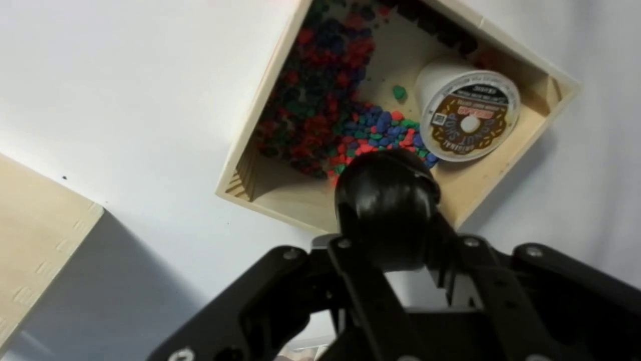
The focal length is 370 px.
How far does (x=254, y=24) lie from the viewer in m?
0.206

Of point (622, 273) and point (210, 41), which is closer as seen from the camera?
point (210, 41)

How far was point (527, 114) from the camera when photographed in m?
0.190

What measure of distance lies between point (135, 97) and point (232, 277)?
161 millimetres

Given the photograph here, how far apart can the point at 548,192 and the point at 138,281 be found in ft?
1.093

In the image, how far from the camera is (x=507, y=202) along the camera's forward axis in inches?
11.10

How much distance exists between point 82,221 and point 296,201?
14.7 cm

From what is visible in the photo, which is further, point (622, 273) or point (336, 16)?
point (622, 273)

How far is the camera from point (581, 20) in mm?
213

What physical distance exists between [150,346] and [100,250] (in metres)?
0.121

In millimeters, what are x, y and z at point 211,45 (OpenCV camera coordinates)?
(-64, -79, 211)

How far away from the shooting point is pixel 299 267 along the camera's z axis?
11.4 cm

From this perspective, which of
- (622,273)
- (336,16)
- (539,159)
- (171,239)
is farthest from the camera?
(622,273)

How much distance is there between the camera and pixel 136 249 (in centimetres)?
28.8

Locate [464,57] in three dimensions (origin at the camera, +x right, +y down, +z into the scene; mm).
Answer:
(83, -73, 216)

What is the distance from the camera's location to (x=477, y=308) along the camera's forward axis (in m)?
0.094

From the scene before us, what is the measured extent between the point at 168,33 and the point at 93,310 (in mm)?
253

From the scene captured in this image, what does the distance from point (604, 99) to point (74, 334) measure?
0.464m

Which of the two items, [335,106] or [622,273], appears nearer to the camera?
[335,106]

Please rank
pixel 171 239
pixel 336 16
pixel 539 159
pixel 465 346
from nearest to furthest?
pixel 465 346 < pixel 336 16 < pixel 539 159 < pixel 171 239

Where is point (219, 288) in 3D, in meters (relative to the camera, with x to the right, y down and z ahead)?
(-0.089, 0.090, 0.315)

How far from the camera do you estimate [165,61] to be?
21.4 centimetres

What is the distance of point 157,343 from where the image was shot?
1.139 feet
